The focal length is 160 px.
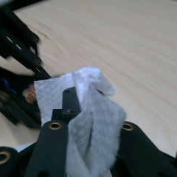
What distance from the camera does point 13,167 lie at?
0.158 feet

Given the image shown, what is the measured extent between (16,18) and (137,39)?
0.24 meters

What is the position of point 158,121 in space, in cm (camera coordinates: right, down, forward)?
(7.8, 3.8, 19.6)

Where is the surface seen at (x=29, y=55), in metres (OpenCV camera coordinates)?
(-0.057, -0.032, 0.148)

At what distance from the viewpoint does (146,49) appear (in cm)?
29.4

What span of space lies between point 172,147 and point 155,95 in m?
0.07

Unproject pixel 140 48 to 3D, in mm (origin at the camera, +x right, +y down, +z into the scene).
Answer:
(90, -71, 297)

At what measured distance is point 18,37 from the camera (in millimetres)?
150

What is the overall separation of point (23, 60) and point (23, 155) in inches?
4.51

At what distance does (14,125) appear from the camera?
0.19 metres

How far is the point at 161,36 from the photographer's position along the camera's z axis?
1.061 feet

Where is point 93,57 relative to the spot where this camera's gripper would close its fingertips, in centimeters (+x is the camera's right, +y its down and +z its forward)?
(1.6, -5.9, 16.8)

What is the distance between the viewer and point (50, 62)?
0.898 feet

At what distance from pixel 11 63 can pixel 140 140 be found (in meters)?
0.27

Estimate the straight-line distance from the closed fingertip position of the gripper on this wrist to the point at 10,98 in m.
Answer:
0.07

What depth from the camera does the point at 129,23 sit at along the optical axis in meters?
0.36

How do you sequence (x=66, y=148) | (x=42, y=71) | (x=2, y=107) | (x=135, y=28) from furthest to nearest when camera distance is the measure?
(x=135, y=28)
(x=42, y=71)
(x=2, y=107)
(x=66, y=148)

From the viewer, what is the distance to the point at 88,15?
1.319 ft

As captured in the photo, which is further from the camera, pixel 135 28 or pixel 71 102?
pixel 135 28

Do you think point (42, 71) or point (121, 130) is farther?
point (42, 71)

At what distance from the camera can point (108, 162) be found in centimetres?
6.5

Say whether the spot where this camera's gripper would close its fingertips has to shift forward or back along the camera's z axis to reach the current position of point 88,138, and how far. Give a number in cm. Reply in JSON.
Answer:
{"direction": "back", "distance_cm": 3.5}

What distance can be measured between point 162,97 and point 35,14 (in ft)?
1.24

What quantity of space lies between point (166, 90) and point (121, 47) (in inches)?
4.41

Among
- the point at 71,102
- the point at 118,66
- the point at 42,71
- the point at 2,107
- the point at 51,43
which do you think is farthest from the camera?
the point at 51,43

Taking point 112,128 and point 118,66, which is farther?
point 118,66

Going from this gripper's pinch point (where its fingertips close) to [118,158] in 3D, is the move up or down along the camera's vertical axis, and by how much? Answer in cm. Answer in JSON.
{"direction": "down", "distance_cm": 2.0}
